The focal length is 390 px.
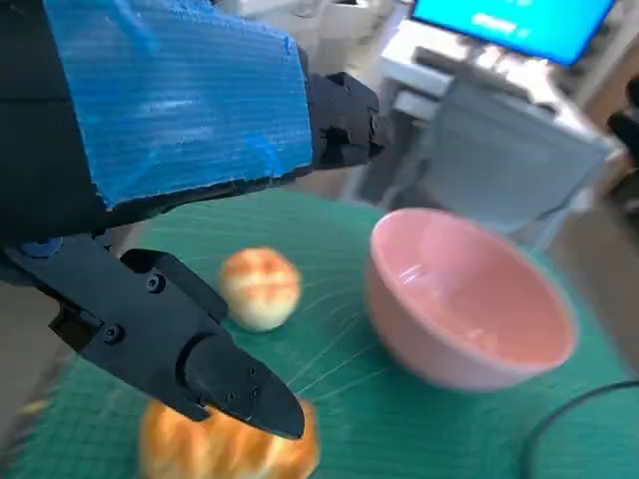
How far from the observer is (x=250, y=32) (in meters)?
0.07

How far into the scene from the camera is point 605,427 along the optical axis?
1.238ft

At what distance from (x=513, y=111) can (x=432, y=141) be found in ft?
0.70

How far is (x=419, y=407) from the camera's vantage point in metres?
0.34

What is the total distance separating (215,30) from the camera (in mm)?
63

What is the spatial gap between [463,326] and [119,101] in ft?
1.41

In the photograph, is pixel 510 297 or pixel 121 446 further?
pixel 510 297

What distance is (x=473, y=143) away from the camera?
106.8cm

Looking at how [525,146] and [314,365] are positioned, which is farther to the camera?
[525,146]

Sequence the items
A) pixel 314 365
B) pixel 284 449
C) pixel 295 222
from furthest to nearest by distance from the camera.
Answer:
pixel 295 222
pixel 314 365
pixel 284 449

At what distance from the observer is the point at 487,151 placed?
107.9cm

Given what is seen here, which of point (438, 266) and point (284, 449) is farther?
point (438, 266)

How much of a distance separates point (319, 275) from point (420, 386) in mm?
153

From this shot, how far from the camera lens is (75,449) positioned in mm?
245

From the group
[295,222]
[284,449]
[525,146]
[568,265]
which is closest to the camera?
[284,449]

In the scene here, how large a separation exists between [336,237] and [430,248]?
12.0cm

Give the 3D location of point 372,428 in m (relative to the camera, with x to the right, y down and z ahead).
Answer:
(0.044, 0.149, 0.312)

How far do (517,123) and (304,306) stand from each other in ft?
3.00

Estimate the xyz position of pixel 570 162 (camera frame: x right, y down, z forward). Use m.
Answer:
(0.691, -0.219, 1.063)

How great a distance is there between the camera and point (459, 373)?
0.973 feet

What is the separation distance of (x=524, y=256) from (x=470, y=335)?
0.10m

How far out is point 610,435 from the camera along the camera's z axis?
0.37 m

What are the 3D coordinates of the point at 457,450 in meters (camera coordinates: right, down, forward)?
(0.114, 0.170, 0.317)
